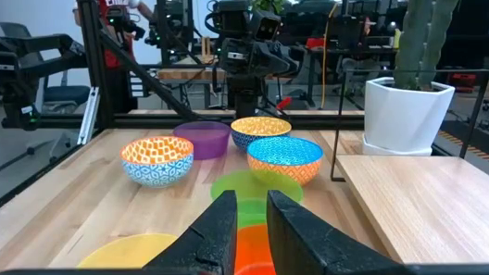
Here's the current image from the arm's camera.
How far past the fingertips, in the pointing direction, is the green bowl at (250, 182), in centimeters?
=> 30.9 cm
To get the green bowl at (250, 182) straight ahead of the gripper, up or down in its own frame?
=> down
